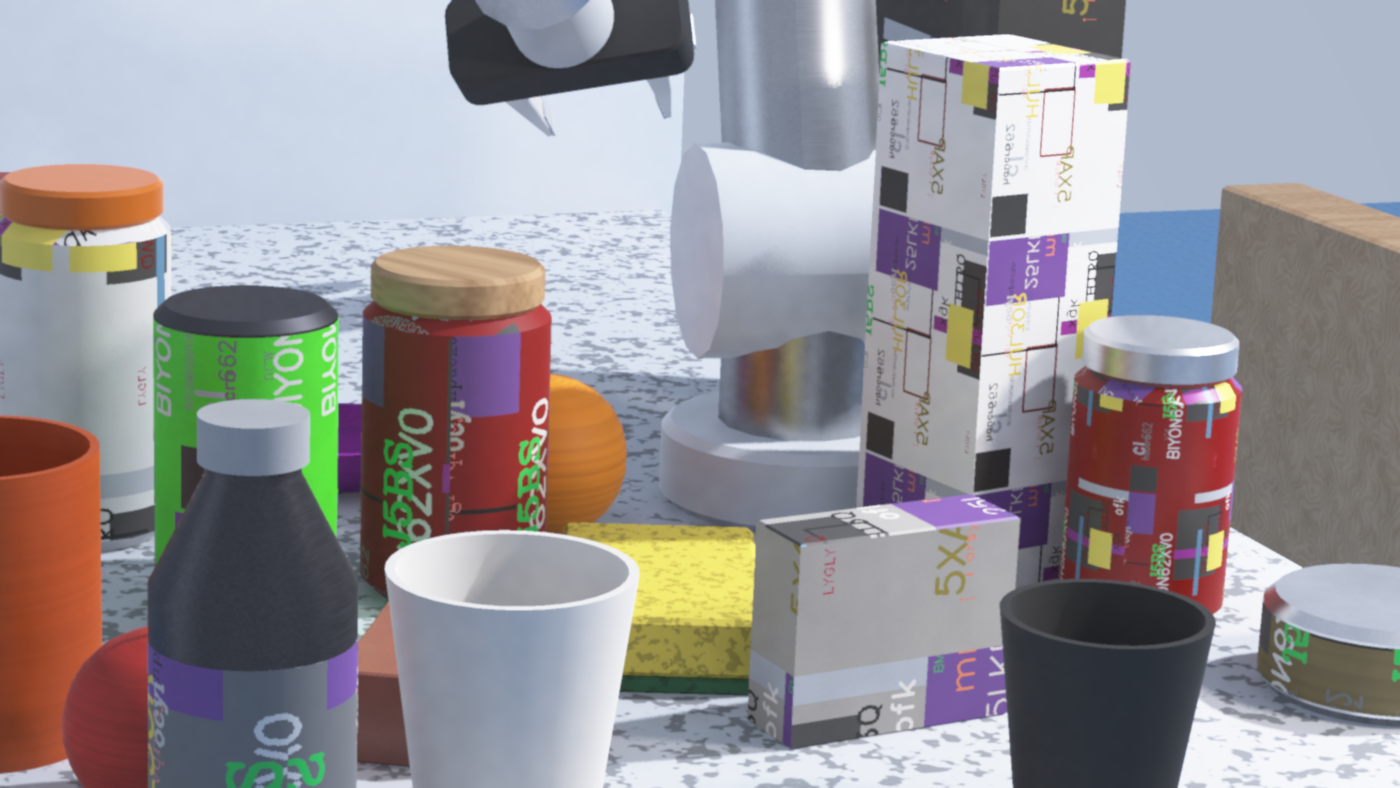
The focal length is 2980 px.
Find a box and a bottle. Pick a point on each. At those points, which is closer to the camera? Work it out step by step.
Box: pixel (987, 272), depth: about 112.5 cm
Bottle: pixel (253, 618), depth: about 78.5 cm
Depths: 78.5 < 112.5
Closer: bottle
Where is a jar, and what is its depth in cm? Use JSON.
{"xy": [87, 319], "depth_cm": 114.9}
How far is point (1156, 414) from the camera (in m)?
1.107
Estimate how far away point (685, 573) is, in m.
1.092
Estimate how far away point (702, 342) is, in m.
1.242
